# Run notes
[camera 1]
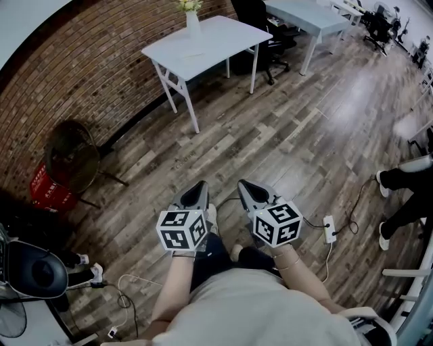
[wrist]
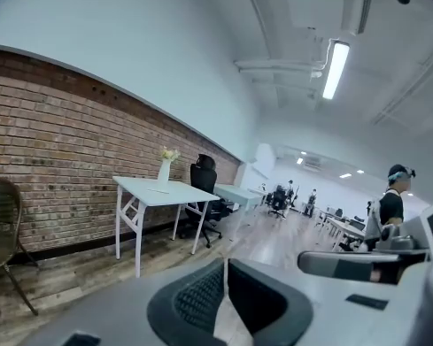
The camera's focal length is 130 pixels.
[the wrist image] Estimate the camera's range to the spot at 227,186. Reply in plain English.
In camera coordinates, the spot at 227,186 has a depth of 2.83 meters.

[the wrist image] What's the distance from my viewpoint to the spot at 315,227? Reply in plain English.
The range from the camera to the spot at 315,227 is 4.49 meters.

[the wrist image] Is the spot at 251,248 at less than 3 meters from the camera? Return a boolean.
True

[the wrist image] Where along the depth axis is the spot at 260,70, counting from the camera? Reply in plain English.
In camera coordinates, the spot at 260,70 has a depth of 1.98 meters.

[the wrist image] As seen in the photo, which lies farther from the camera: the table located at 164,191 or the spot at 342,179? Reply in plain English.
Between the spot at 342,179 and the table located at 164,191, the one that lies farther from the camera is the spot at 342,179.

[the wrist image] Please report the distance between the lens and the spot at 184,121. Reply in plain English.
Looking through the camera, the spot at 184,121 is about 1.51 meters away.

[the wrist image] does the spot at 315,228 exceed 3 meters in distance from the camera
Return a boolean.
True

